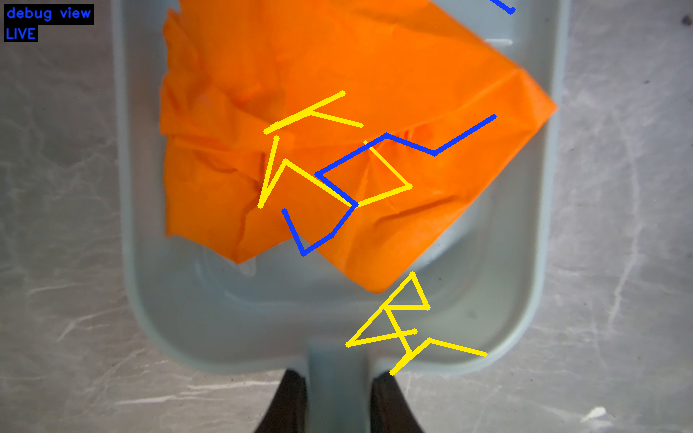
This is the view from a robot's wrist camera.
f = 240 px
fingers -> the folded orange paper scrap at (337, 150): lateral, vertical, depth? 0.00 metres right, 0.07 metres up and 0.01 metres forward
